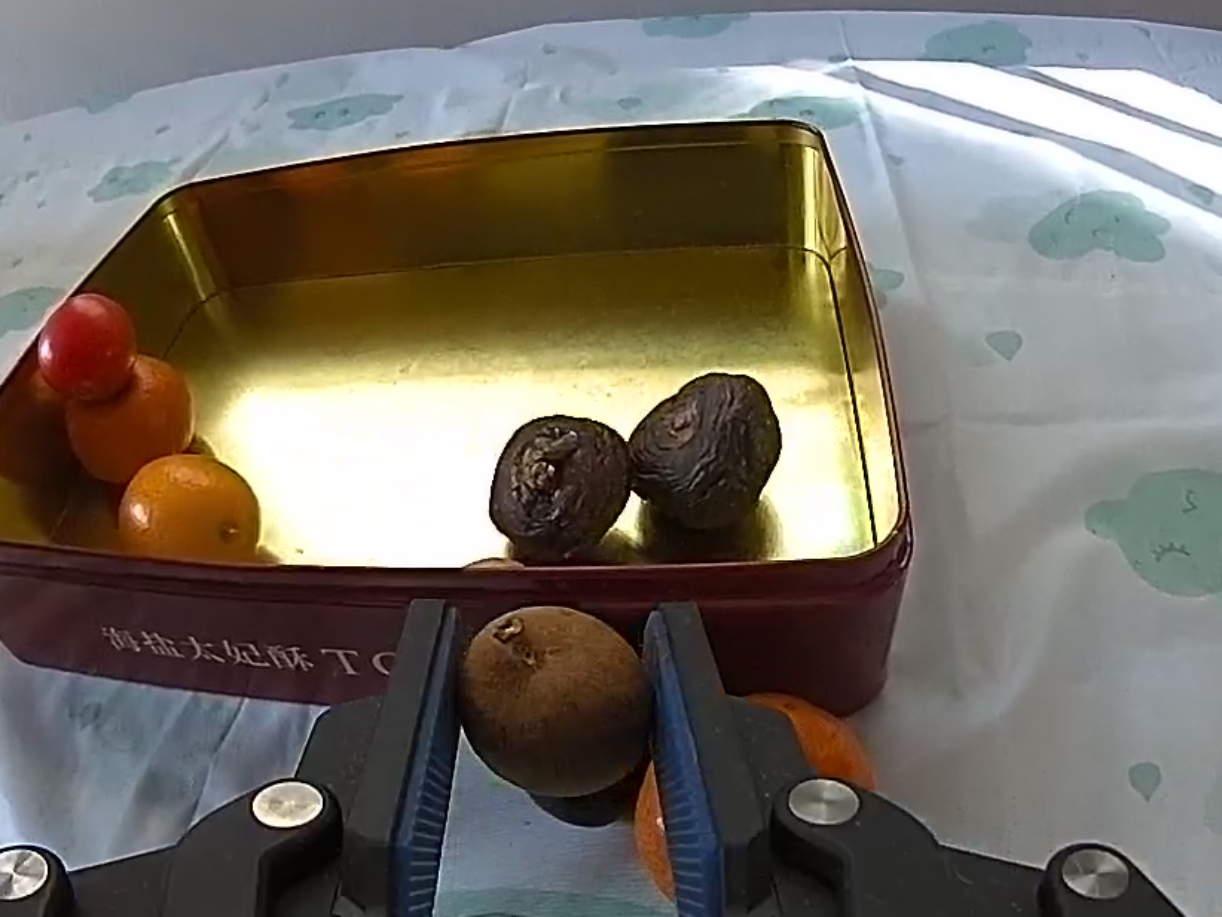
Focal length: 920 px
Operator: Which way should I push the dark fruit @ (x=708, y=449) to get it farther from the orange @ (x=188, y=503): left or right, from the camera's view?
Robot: right
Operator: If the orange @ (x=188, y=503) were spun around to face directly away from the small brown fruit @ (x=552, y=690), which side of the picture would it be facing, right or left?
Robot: left
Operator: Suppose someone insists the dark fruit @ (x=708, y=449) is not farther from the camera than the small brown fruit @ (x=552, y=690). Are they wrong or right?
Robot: wrong
